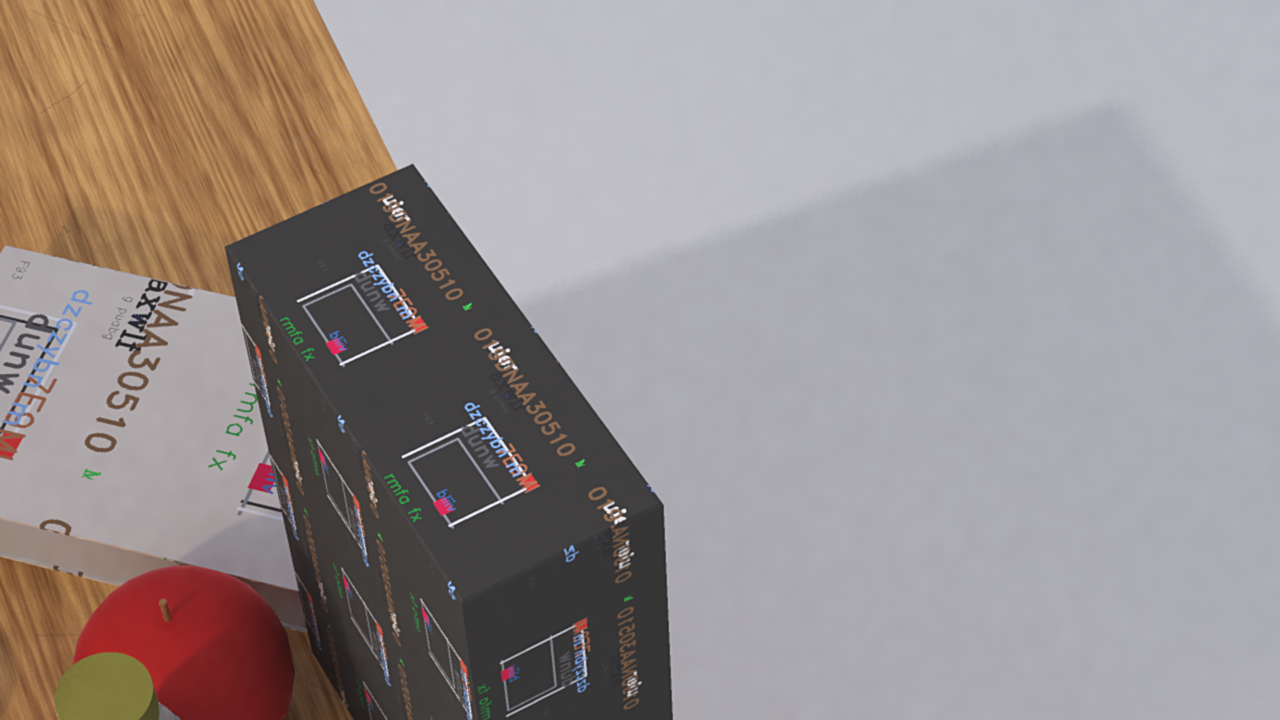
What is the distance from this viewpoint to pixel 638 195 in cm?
231.9

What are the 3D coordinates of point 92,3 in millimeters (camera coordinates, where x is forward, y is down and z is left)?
(1273, -153, 235)

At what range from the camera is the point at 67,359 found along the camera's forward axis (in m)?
1.11

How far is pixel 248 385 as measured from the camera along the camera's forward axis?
1.10 metres

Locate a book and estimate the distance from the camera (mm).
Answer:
(133,431), 1093 mm

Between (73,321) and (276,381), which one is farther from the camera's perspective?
(73,321)

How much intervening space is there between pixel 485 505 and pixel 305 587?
0.21m

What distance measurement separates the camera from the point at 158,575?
1007 mm

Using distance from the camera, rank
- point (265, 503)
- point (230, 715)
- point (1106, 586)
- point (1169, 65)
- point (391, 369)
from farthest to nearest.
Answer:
point (1169, 65) > point (1106, 586) > point (265, 503) > point (230, 715) > point (391, 369)

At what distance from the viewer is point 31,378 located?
1.11 metres

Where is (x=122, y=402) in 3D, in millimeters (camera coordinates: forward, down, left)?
(1101, 16, 192)

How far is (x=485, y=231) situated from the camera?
230.1 centimetres

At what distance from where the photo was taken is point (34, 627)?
3.519 feet

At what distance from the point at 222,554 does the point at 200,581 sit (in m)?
0.05

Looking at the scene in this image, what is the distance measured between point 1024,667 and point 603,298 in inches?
17.58

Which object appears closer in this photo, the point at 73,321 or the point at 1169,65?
the point at 73,321

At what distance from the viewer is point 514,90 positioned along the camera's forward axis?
94.28 inches

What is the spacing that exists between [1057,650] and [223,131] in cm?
98.6
